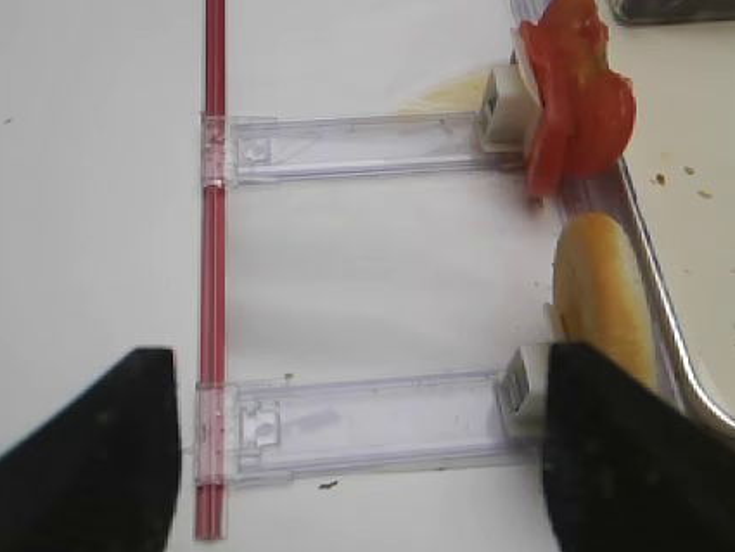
The depth of the tomato slice at column 585, row 128 is 35.8 centimeters.
The tomato slice at column 585, row 128 lies to the gripper's right.
Centering the tool tip on the red strip at column 211, row 322 calls for a sideways translation of 6.1 centimeters to the left.
Along the gripper's pointing direction, the red strip at column 211, row 322 lies ahead of the fingertips by 21.3 centimeters.
